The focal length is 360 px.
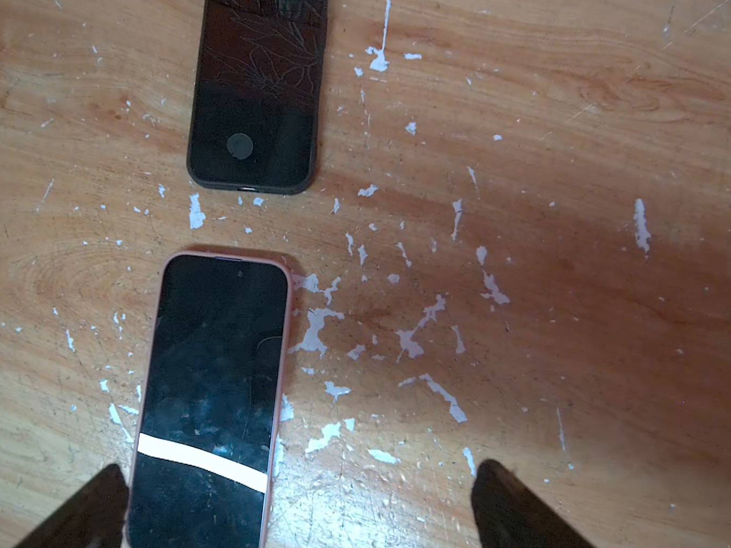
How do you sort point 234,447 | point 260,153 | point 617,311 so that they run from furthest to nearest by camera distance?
point 617,311, point 260,153, point 234,447

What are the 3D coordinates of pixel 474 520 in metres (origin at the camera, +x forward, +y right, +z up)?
(0.202, 0.055, -0.121)

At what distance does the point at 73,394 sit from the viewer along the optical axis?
0.180 metres

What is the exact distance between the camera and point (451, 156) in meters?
0.225

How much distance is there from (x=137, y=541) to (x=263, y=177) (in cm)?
19.5

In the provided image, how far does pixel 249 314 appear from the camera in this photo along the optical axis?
7.47 inches

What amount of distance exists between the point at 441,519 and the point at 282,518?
8.4 cm

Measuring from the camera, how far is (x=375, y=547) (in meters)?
0.194

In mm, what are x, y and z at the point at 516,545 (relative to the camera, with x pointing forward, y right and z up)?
(88, 33, -57)

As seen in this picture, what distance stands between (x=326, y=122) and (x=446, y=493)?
20.6cm

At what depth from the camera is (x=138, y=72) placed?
206 millimetres

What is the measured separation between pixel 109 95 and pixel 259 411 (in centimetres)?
20.1

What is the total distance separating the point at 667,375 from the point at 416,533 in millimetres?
157

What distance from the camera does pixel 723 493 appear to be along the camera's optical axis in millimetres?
222

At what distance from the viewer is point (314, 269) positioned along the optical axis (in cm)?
20.7

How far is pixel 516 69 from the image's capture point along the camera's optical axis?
0.237 m

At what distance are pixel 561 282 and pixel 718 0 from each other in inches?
7.56

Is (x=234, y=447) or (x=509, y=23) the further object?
(x=509, y=23)

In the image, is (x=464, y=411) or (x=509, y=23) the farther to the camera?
(x=509, y=23)

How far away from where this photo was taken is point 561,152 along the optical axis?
234 millimetres

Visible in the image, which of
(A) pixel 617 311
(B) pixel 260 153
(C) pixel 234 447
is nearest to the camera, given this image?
(C) pixel 234 447

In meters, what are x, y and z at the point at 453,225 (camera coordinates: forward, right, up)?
(0.220, 0.048, 0.026)

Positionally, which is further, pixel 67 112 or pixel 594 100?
pixel 594 100
